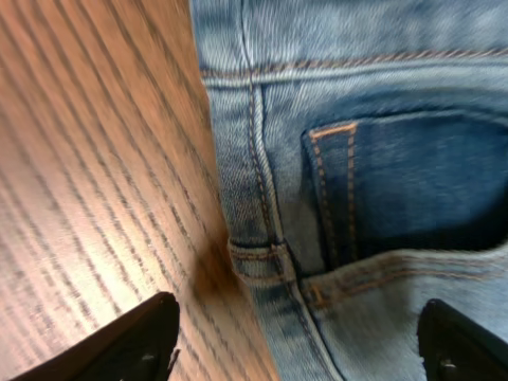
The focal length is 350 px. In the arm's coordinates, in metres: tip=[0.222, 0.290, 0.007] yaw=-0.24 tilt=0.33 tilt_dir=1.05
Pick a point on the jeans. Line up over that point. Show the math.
Jeans: pixel (425, 122)
Where the gripper would land: (296, 304)
Error right in the image ≈ 0.035 m
Error up in the image ≈ 0.053 m
Image right, in the arm's axes = (cos(yaw), sin(yaw)) = (cos(-0.24), sin(-0.24)) = (0.971, -0.238)
Image up, in the arm's axes = (-sin(yaw), cos(yaw)) = (0.238, 0.971)
Move = error right × image right + error up × image up = 0.035 × (0.971, -0.238) + 0.053 × (0.238, 0.971) = (0.047, 0.043) m
Goal = tip + move = (0.222, 0.290) + (0.047, 0.043) = (0.269, 0.333) m
Length of the move = √(0.047² + 0.043²) = 0.064 m
Already lined up (within 0.02 m)? 0.064 ≥ 0.02, so no
